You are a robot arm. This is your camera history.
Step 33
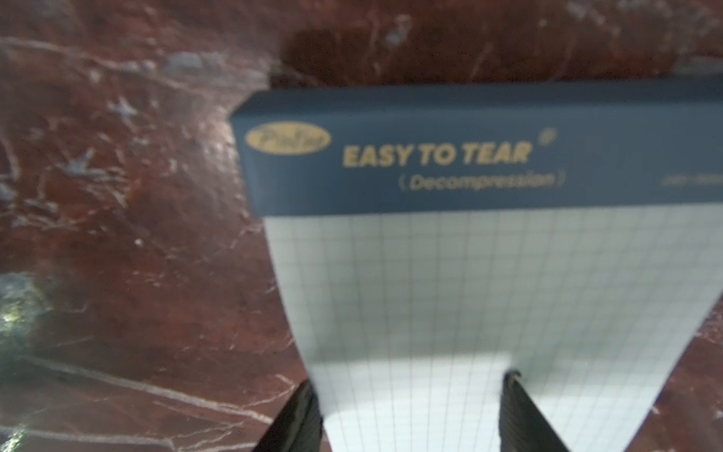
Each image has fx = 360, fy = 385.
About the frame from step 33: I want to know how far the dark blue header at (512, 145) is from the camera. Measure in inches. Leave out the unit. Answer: 2.0
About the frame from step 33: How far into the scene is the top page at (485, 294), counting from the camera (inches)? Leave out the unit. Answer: 2.9
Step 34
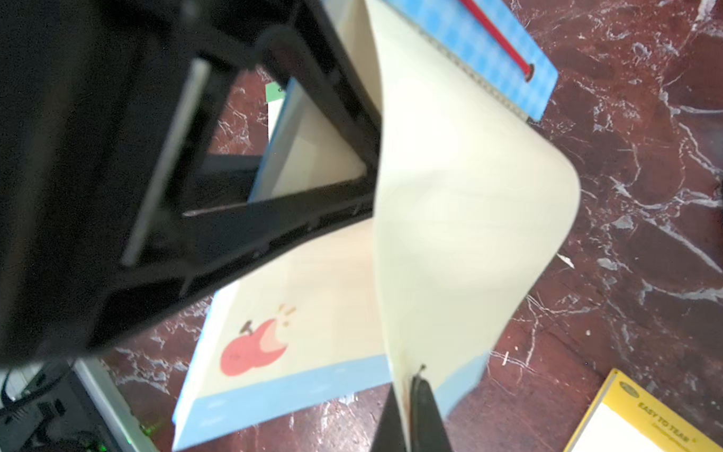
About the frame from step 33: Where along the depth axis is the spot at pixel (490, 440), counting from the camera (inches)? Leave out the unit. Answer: 4.6
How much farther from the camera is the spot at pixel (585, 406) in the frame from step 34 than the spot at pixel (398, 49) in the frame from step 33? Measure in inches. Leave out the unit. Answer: 6.6
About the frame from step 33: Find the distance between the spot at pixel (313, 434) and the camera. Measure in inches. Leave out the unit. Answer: 3.9
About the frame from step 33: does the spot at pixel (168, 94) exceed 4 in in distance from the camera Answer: No.
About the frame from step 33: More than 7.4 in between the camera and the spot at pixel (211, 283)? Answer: No.
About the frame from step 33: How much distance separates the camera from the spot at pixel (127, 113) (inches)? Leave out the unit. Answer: 2.8
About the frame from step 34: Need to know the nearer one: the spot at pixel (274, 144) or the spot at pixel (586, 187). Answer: spot at pixel (274, 144)
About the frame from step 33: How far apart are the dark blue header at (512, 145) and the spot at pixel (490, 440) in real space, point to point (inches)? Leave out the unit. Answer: 4.0
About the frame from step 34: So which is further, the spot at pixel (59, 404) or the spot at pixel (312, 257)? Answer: spot at pixel (59, 404)
